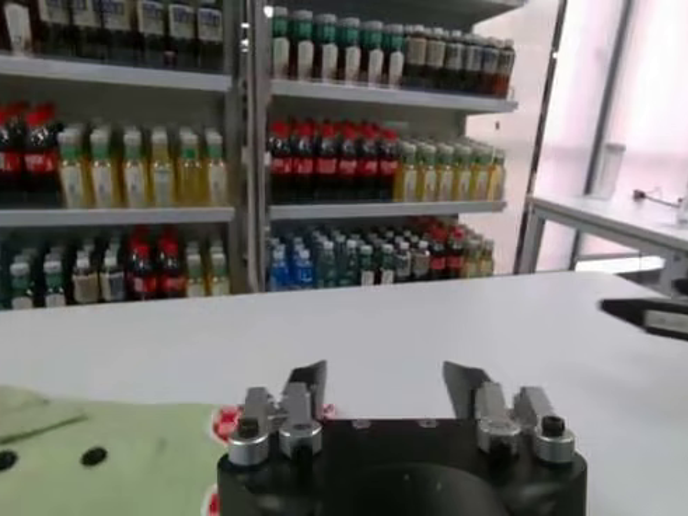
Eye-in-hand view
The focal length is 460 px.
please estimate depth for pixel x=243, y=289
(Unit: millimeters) 1401 millimeters
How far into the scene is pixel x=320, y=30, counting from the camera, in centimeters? 135.3 centimeters
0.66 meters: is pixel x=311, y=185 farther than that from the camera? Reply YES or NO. YES
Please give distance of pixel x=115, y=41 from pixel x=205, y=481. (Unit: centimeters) 121.7 centimeters
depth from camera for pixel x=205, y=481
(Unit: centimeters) 30.8 centimeters
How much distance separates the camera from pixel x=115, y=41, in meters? 1.183 meters
